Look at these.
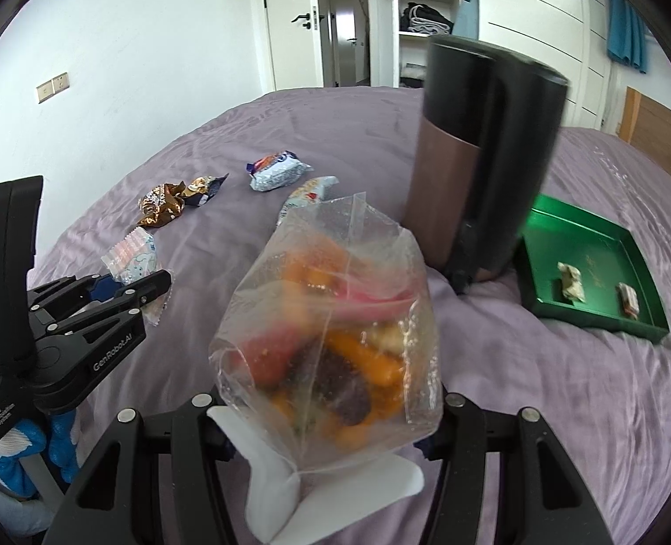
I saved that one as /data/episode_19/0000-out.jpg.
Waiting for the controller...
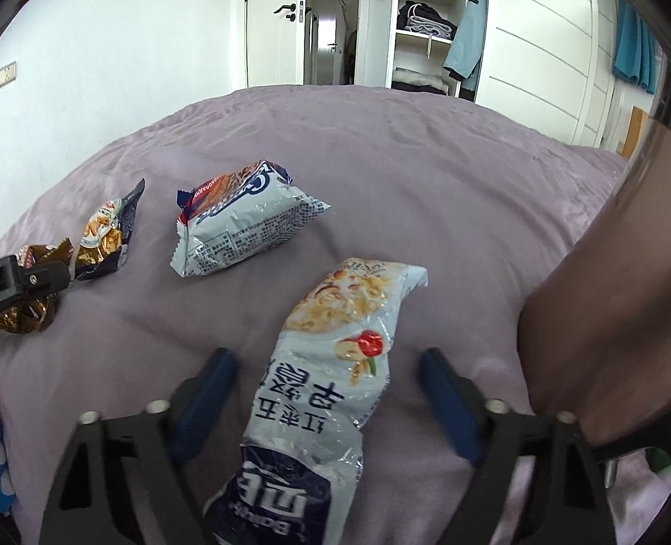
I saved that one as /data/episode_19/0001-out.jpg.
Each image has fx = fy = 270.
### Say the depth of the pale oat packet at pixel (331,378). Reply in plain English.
Roughly 83 millimeters.

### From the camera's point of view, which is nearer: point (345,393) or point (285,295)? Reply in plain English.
Point (345,393), it seems.

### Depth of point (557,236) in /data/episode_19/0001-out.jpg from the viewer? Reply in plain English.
192 millimeters.

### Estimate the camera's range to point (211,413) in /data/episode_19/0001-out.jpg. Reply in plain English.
That's 76 millimeters.

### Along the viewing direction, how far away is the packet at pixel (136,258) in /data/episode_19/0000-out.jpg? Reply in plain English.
The camera is 166 millimeters from the packet at pixel (136,258) in /data/episode_19/0000-out.jpg.

